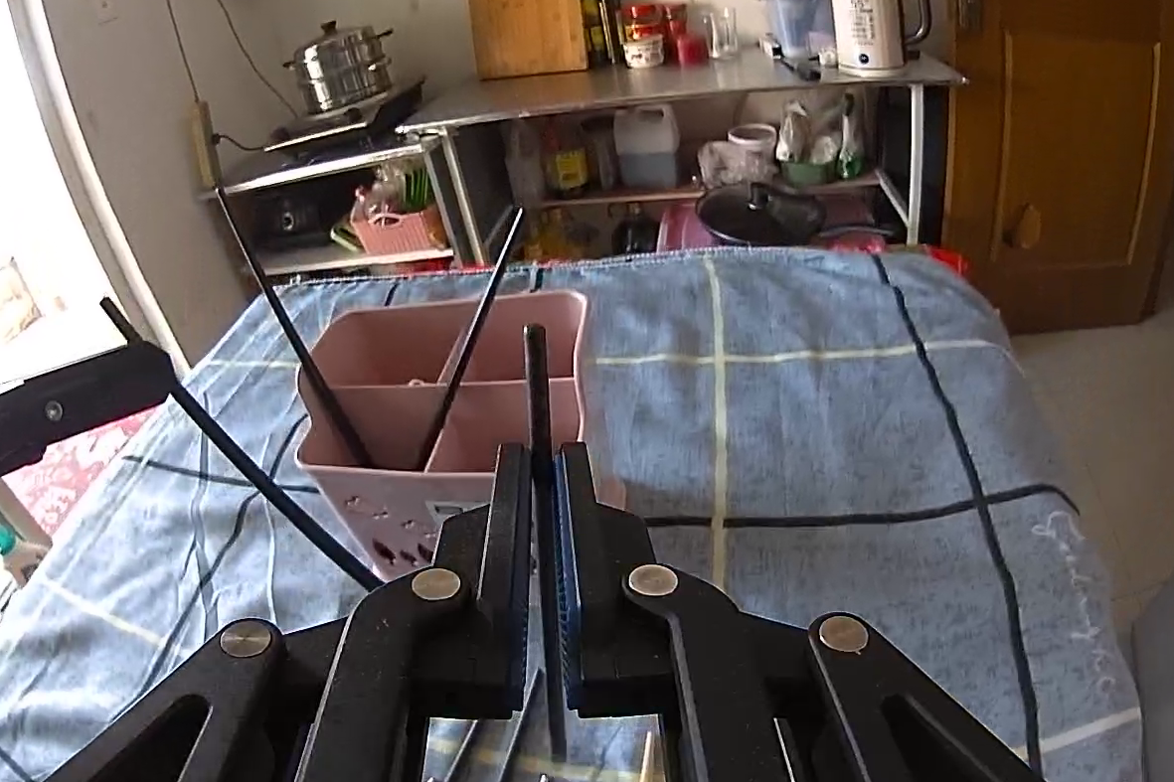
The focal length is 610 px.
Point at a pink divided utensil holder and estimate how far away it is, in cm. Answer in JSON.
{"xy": [378, 359], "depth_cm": 34.7}
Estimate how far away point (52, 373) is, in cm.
11.6
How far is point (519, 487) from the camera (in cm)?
10.2
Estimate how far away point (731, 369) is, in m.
0.434
